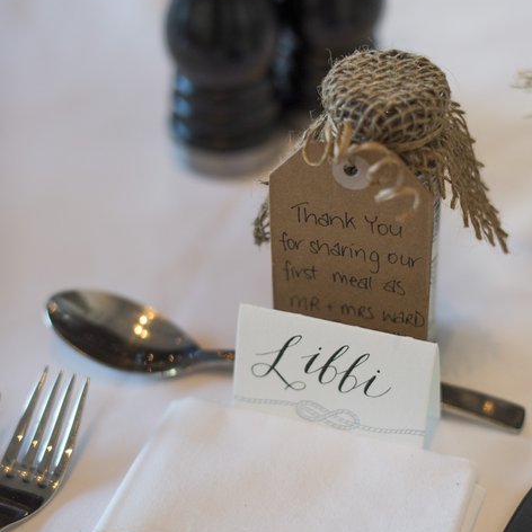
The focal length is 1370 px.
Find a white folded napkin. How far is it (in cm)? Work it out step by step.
Pixel: (296, 499)
Edges: (127, 472), (469, 526)
Size in pixels = √((469 − 127)² + (526 − 472)²) = 346 px
Physical size ≈ 12.3 cm
Depth = focal length × physical size ÷ size in pixels = 1370 × 12.3 ÷ 346 = 48.7 cm
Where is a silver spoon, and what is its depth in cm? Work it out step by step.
Pixel: (178, 352)
Edges: (50, 318), (523, 419)
Size in pixels = √((523 − 50)² + (419 − 318)²) = 484 px
Physical size ≈ 19.8 cm
Depth = focal length × physical size ÷ size in pixels = 1370 × 19.8 ÷ 484 = 56.0 cm
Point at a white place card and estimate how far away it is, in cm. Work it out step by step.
Pixel: (337, 374)
Edges: (236, 349), (439, 401)
Size in pixels = √((439 − 236)² + (401 − 349)²) = 210 px
Physical size ≈ 7.7 cm
Depth = focal length × physical size ÷ size in pixels = 1370 × 7.7 ÷ 210 = 50.2 cm
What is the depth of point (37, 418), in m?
0.529
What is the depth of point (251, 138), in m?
0.681
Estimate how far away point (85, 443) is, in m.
0.528
